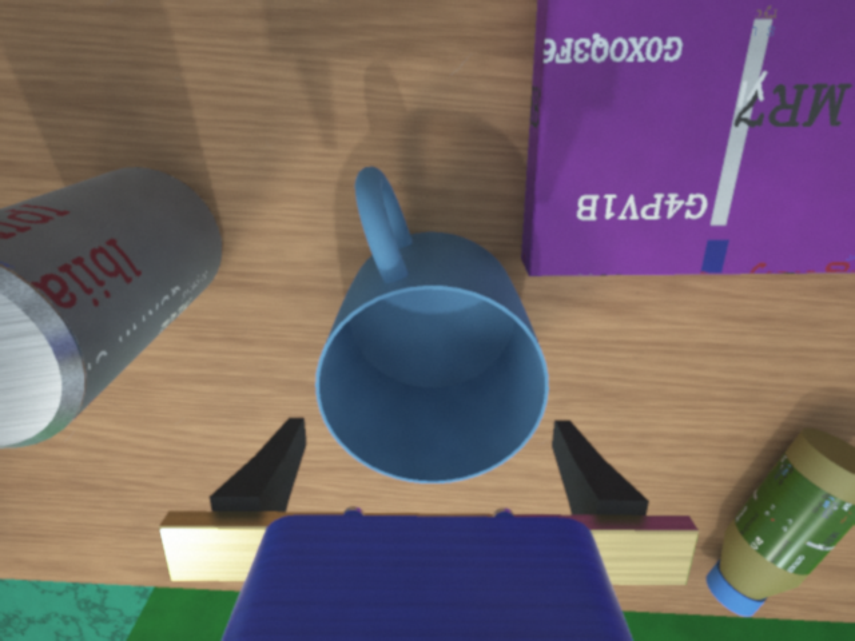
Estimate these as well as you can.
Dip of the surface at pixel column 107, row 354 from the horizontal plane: 90°
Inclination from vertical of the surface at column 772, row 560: 55°
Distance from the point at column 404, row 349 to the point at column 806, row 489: 0.221 metres
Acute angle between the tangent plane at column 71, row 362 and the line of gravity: 45°
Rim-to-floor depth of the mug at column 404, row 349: 0.071 metres
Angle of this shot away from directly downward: 25°
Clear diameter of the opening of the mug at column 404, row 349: 0.087 metres
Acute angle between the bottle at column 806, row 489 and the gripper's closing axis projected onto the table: 72°
